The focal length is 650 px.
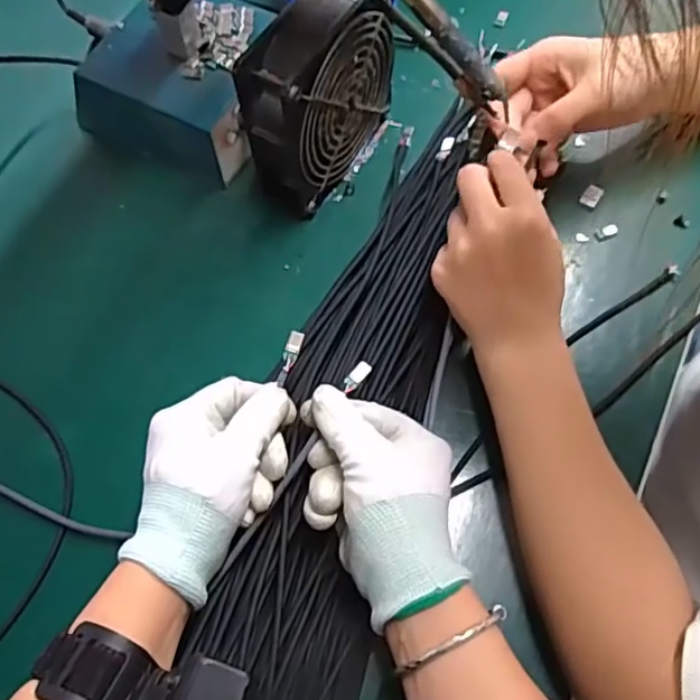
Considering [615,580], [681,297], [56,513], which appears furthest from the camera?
[681,297]

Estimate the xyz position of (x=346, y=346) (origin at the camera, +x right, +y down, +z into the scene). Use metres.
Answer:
(-0.002, -0.002, 0.412)

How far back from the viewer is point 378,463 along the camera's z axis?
0.325 metres

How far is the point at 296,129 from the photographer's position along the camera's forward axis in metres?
0.406

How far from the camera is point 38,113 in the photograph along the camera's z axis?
531 mm

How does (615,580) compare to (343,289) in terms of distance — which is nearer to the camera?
(615,580)

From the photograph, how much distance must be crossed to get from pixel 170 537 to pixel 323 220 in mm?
263

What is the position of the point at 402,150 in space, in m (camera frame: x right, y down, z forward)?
(0.039, -0.148, 0.492)

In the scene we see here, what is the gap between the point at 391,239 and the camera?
0.437 meters

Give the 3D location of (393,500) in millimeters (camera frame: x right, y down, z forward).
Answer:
(21, 73, 312)

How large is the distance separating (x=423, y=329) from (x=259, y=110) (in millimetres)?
174

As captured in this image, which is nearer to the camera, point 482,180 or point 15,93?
point 482,180

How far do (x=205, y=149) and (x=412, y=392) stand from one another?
0.765 feet

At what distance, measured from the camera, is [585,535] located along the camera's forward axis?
32.8cm

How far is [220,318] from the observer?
0.460 meters

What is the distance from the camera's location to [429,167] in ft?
1.514

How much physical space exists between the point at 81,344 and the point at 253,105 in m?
0.197

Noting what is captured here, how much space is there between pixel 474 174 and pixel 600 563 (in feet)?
0.730

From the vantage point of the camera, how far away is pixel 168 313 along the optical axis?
0.460 meters

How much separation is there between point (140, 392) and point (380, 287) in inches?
6.86

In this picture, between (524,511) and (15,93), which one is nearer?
(524,511)

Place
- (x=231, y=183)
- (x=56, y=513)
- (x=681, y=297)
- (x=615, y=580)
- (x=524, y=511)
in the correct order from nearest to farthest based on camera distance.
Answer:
(x=615, y=580) → (x=524, y=511) → (x=56, y=513) → (x=681, y=297) → (x=231, y=183)

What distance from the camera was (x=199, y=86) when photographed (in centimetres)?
47.8
